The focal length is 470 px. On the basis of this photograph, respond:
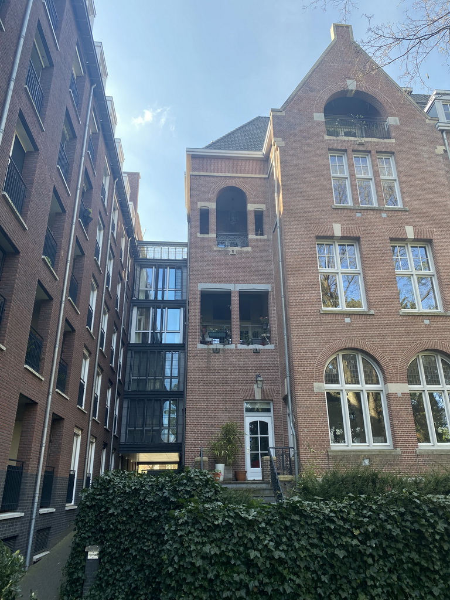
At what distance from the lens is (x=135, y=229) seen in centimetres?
3234

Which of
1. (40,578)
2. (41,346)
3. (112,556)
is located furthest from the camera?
(41,346)

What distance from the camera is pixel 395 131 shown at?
18.8 metres

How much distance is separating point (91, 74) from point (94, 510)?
16350 mm

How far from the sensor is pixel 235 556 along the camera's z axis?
7.20 meters

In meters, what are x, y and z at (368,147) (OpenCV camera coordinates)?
(5.58, -5.95, 18.44)

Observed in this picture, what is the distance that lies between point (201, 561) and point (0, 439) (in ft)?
19.8

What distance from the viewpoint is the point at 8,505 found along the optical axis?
11.3 m

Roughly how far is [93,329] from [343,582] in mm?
14911

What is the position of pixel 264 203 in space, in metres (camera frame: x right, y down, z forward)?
(1.74, -4.23, 20.78)

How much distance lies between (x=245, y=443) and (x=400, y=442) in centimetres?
541

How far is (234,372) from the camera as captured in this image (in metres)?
17.9

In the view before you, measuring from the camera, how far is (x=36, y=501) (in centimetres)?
1247

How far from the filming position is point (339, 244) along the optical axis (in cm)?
1708

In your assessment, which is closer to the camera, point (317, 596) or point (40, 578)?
point (317, 596)

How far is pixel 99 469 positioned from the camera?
19906 mm

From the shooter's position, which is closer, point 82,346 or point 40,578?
point 40,578

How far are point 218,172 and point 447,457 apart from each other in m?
14.3

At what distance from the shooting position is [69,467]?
51.9 ft

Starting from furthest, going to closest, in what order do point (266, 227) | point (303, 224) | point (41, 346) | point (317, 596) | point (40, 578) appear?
point (266, 227) → point (303, 224) → point (41, 346) → point (40, 578) → point (317, 596)

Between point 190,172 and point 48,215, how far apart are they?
8.20 meters

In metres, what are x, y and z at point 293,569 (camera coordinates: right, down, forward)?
(1.02, 4.05, 7.10)

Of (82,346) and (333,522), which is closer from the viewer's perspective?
(333,522)
